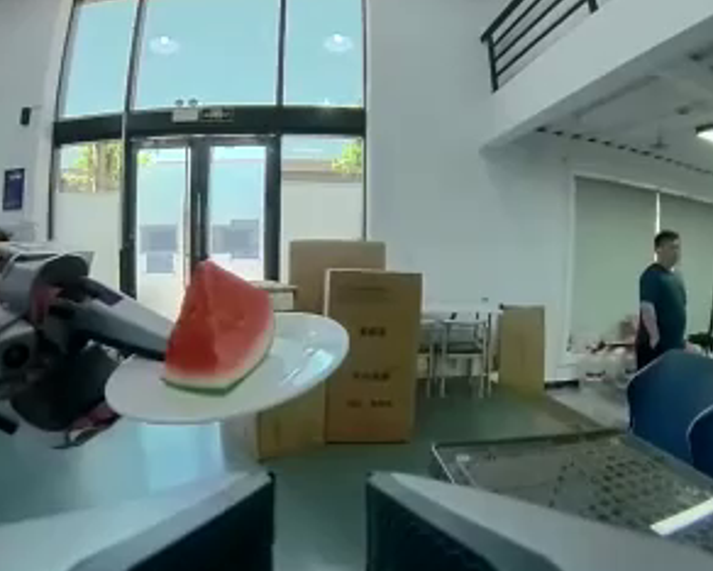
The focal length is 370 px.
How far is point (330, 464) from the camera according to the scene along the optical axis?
1.942 meters

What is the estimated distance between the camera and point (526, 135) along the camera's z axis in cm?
388.7

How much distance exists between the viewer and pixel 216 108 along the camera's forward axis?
11.805ft

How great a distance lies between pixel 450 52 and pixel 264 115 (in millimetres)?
2167

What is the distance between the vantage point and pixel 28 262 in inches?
7.76

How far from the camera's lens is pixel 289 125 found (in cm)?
373.8

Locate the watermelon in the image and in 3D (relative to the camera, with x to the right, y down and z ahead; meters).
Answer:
[220, 328], at (-0.076, 0.024, 0.198)

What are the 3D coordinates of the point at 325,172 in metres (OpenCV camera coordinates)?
(-0.319, -1.233, 3.901)

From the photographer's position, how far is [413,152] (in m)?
3.755

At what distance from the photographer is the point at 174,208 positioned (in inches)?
143.58

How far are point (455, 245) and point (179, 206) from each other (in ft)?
9.761

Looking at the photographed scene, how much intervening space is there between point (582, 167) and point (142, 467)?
514.8 cm

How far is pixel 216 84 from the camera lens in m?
3.610

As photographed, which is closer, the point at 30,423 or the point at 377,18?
the point at 30,423

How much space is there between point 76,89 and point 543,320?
19.914 feet

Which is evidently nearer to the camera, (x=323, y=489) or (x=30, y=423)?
(x=30, y=423)

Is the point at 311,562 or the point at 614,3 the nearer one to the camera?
the point at 311,562

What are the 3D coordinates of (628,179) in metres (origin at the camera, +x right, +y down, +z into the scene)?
(3.503, -1.362, 4.149)
